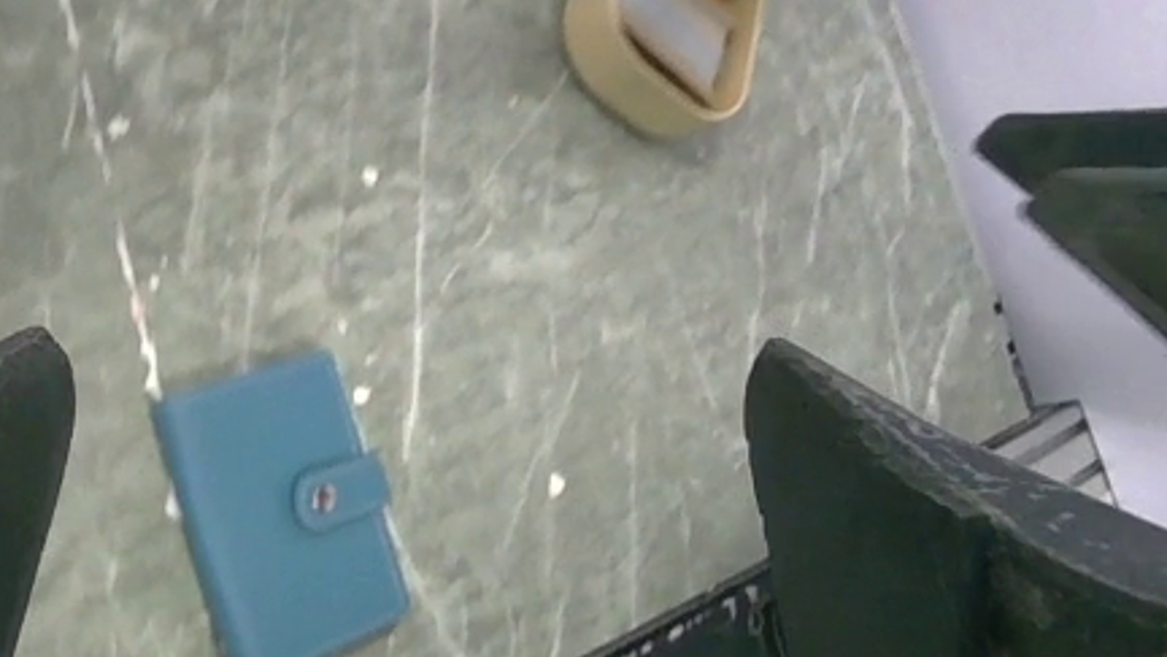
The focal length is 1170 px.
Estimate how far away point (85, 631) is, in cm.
38.5
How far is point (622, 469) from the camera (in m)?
0.55
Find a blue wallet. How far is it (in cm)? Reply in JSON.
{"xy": [282, 485], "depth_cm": 42.3}
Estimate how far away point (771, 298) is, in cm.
64.7
